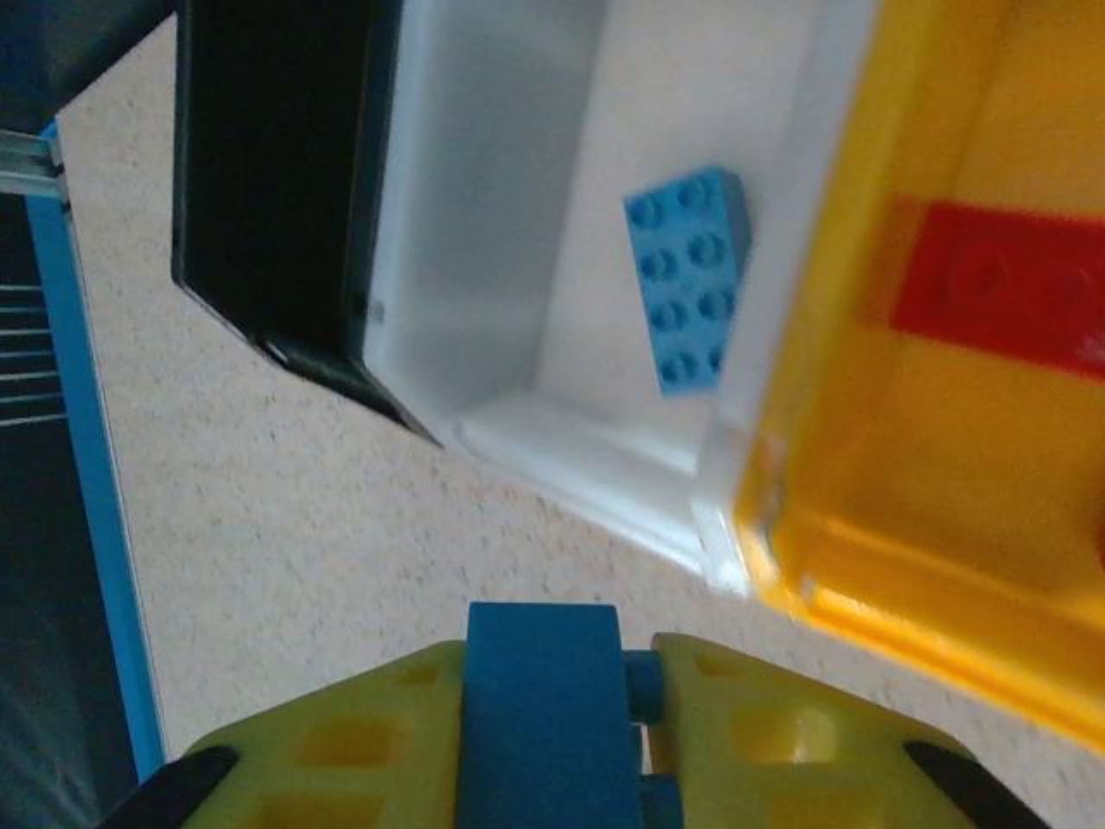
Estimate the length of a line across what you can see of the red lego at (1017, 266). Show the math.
True size: about 3.2 cm
Edge pixels: (997, 352), (1031, 213)
Size in pixels = sqrt((1031 - 997)^2 + (352 - 213)^2) = 143 px
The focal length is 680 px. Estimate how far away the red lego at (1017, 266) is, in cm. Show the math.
Distance from the camera = focal length * true size / size in pixels = 680 * 3.2 / 143 = 15.2 cm
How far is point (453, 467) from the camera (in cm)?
30.3
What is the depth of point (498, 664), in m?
0.078
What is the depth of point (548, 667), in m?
0.078
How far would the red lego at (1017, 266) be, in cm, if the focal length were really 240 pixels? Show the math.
Distance from the camera = focal length * true size / size in pixels = 240 * 3.2 / 143 = 5.4 cm
